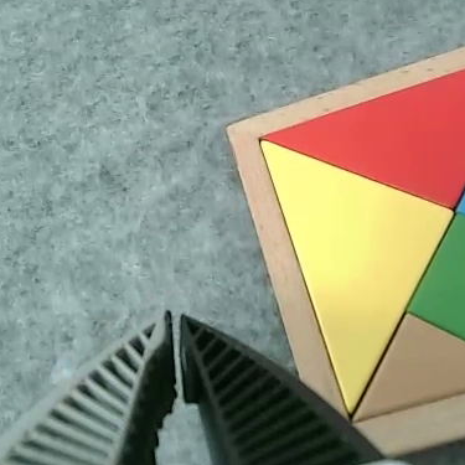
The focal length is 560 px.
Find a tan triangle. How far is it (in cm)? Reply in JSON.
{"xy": [429, 365], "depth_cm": 15.5}
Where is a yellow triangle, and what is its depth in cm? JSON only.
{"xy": [366, 237], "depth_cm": 17.4}
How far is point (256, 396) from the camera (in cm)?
9.8
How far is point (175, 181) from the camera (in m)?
0.21
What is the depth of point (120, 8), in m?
0.26
